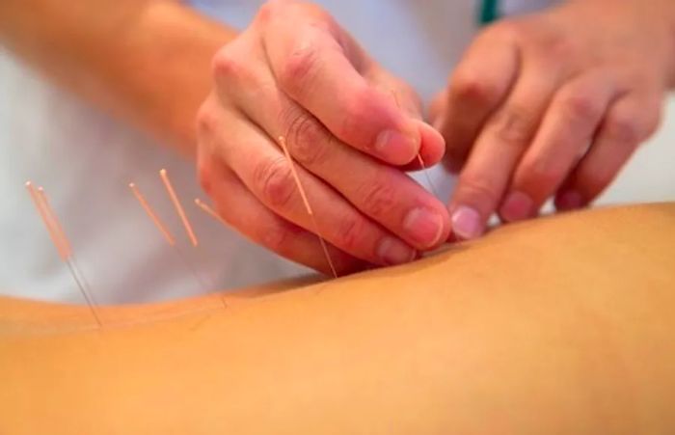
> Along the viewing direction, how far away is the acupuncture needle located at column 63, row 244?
The camera is 42.9 cm from the acupuncture needle located at column 63, row 244.
